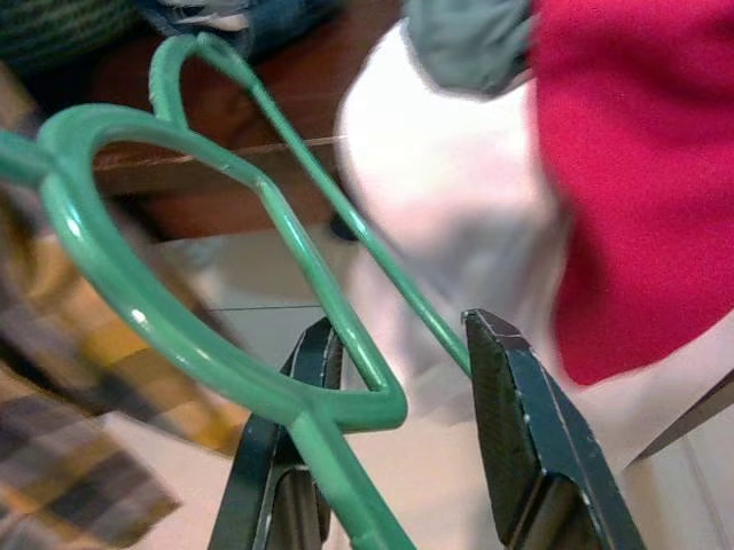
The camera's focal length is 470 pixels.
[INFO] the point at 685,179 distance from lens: 13.9 centimetres
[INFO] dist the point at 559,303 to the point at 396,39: 15.3 centimetres
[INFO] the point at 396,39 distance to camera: 23.8 centimetres
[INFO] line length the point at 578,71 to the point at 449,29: 7.8 centimetres
